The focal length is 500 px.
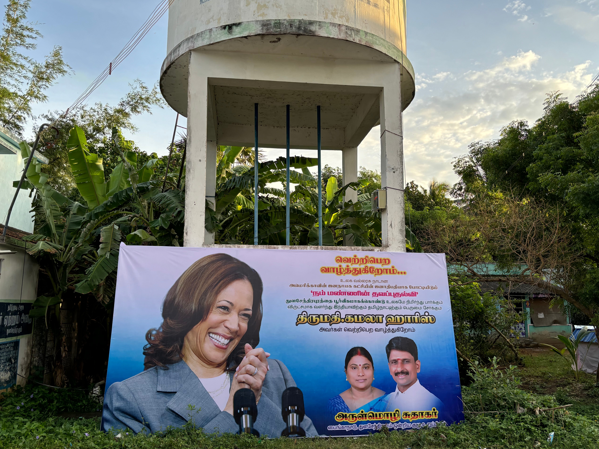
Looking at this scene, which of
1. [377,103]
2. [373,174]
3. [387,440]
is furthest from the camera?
[373,174]

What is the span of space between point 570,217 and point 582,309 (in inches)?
78.3

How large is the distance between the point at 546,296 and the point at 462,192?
18.3ft

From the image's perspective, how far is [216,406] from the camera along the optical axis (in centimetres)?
659

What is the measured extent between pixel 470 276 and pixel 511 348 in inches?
173

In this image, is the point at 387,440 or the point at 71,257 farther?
the point at 71,257

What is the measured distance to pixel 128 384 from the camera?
6510 mm

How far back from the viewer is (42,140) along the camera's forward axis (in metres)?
18.2

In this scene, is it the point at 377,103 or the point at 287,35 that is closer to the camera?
the point at 287,35

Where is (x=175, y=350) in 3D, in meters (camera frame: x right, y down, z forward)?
(-1.67, 1.70, 6.77)

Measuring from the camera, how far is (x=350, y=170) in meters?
11.5

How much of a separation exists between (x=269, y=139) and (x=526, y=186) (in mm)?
6381

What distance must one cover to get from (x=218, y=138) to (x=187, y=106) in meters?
2.58

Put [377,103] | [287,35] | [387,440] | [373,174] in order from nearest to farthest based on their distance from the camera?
[387,440] → [287,35] → [377,103] → [373,174]

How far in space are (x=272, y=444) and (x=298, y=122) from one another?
694cm

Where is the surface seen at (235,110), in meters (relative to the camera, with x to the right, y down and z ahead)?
(-1.34, -2.40, 10.41)

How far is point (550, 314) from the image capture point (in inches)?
864

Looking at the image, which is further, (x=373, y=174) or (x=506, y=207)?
(x=373, y=174)

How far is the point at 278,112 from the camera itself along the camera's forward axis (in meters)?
10.5

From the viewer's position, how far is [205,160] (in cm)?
793

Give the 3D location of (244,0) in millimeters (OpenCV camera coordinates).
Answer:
(-876, -3590, 7925)

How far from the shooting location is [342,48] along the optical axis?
318 inches

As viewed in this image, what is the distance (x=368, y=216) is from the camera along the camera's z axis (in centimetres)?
973
